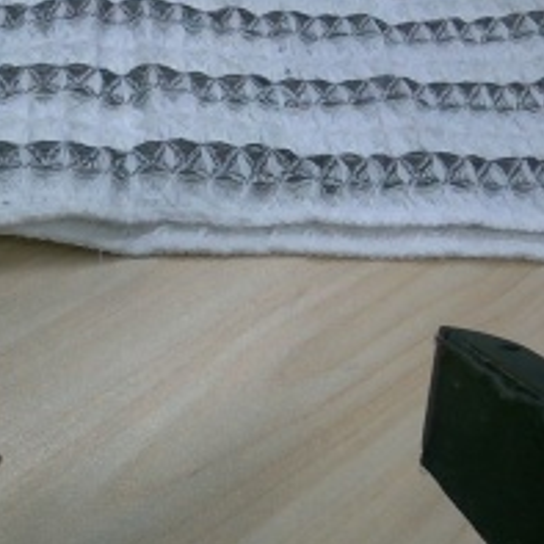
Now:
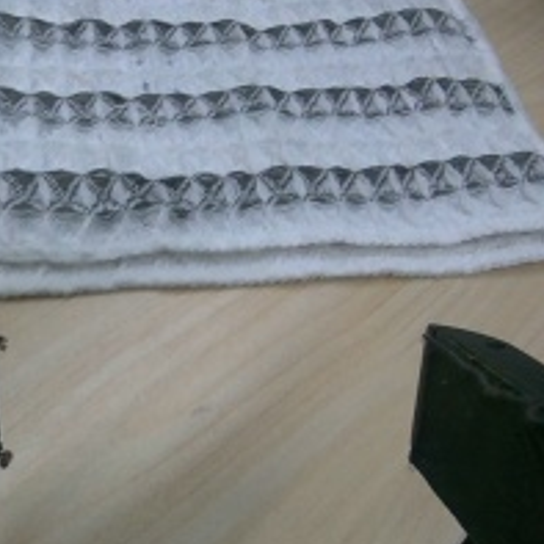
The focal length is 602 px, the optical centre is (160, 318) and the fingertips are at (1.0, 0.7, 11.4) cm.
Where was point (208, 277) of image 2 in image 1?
[353, 248]
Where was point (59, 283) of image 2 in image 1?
[218, 244]
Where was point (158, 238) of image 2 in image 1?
[309, 210]
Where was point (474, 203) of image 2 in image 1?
out of view
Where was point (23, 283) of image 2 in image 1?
[186, 241]
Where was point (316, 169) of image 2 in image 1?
[453, 156]
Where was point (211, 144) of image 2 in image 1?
[353, 128]
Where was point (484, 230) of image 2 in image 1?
out of view
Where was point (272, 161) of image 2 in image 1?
[411, 146]
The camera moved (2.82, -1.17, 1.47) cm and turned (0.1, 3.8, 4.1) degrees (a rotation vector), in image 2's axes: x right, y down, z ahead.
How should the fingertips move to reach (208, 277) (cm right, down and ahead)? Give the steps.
In image 1: (353, 248)
Lens distortion: small
Corrected for the turn = (353, 248) rotated by (-0.1, -3.8, -4.1) degrees = (305, 238)
Shift in x = 305 − 208 = 97 px
Pixels from centre = 305 − 160 = 145 px
Depth = (focal length × move right − pixels from centre × move ahead) ÷ shift = (602 × 2.82 − 145 × 1.47) ÷ 97 = (1697.64 − 213.15) ÷ 97 = 1484.49 ÷ 97 = 15.3 cm
Right of the camera = (x − centre x) × depth ÷ focal length = (208 − 160) × 15.3 ÷ 602 = 1.2 cm
Down from the camera = (y − centre y) × depth ÷ focal length = (277 − 318) × 15.3 ÷ 602 = -1.0 cm
Offset = (right, down, depth) − fingertips = (1.2, -1.0, 15.3) − (1.0, 0.7, 11.4) = (0.2, -1.7, 3.9) cm
Between the fingers? no
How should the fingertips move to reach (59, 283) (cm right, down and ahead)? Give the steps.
In image 1: (218, 244)
Lens distortion: small
Corrected for the turn = (218, 244) rotated by (-0.1, -3.8, -4.1) degrees = (173, 243)
Shift in x = 173 − 59 = 114 px
Pixels from centre = 173 − 160 = 13 px
Depth = (focal length × move right − pixels from centre × move ahead) ÷ shift = (602 × 2.82 − 13 × 1.47) ÷ 114 = (1697.64 − 19.11) ÷ 114 = 1678.53 ÷ 114 = 14.7 cm
Right of the camera = (x − centre x) × depth ÷ focal length = (59 − 160) × 14.7 ÷ 602 = -2.5 cm
Down from the camera = (y − centre y) × depth ÷ focal length = (283 − 318) × 14.7 ÷ 602 = -0.9 cm
Offset = (right, down, depth) − fingertips = (-2.5, -0.9, 14.7) − (1.0, 0.7, 11.4) = (-3.5, -1.6, 3.3) cm
Between the fingers? no
